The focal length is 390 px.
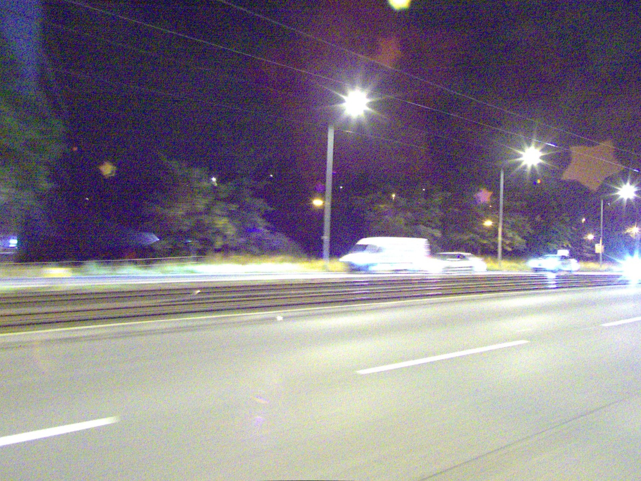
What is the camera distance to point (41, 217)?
120 feet

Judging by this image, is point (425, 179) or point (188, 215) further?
point (425, 179)

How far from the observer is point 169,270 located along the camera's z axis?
23.4 meters

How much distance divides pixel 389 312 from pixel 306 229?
41673mm

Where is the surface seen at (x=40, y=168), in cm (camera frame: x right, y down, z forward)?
(-1512, -375, 2089)

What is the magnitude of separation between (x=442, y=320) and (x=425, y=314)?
0.55m

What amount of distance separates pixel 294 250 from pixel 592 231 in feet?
194

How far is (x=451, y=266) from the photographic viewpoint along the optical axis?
77.3 ft

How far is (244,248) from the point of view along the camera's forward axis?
38.5 metres

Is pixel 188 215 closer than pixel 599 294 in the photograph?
No

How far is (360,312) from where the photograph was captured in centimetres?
793

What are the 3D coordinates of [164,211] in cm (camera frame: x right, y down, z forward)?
(-1212, -212, 3021)

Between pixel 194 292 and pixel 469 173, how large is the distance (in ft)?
163

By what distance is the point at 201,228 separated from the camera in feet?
104

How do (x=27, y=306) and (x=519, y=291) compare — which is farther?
(x=519, y=291)

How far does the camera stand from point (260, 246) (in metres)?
36.6

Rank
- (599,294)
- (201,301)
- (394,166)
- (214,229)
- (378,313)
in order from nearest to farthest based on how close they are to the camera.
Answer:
(378,313) → (201,301) → (599,294) → (214,229) → (394,166)

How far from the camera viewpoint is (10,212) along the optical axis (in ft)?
68.1

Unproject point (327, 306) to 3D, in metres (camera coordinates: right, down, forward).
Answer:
(0.13, 1.31, 8.14)

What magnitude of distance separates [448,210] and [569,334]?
48.1 meters

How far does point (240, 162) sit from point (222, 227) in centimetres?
670

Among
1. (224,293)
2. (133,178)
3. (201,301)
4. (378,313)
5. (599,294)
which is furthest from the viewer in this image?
(133,178)

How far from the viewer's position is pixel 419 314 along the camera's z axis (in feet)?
26.3
